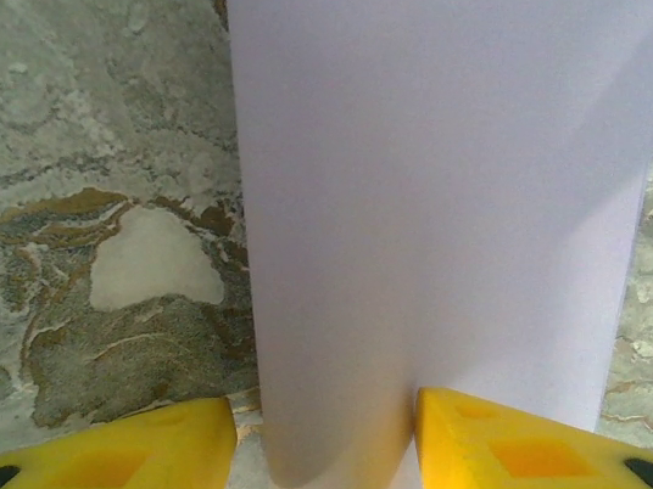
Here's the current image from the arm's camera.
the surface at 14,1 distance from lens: 6.1 centimeters
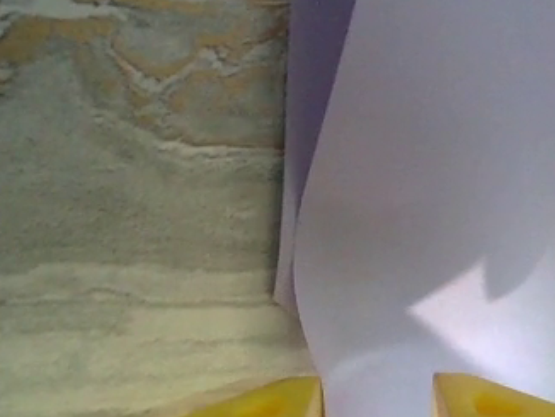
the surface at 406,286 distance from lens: 10.3 centimeters
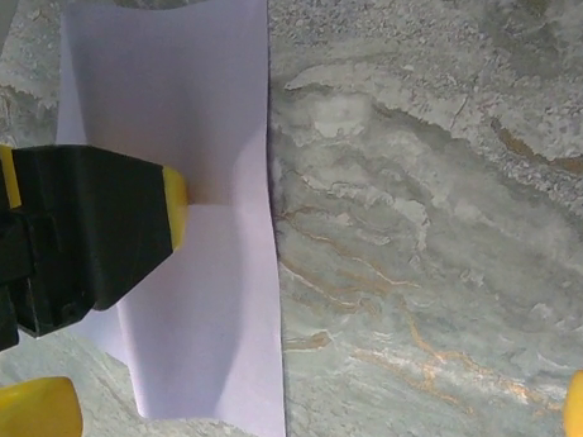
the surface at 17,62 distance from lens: 32.4 centimeters
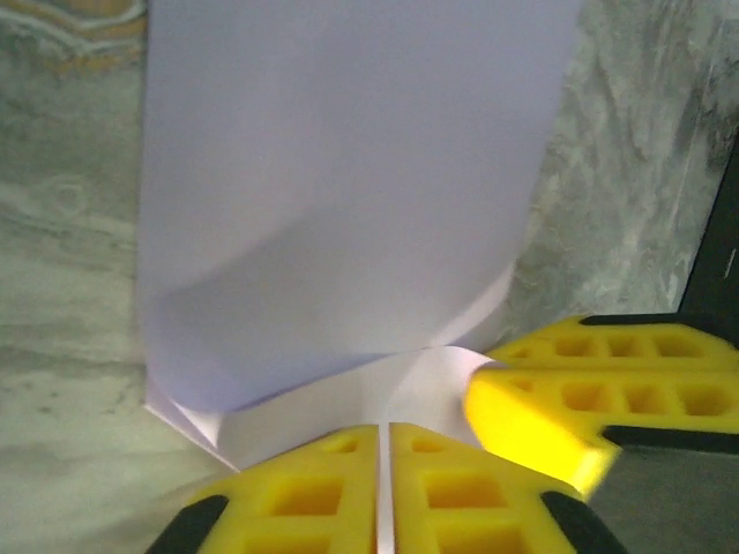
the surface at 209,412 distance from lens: 7.2 centimeters
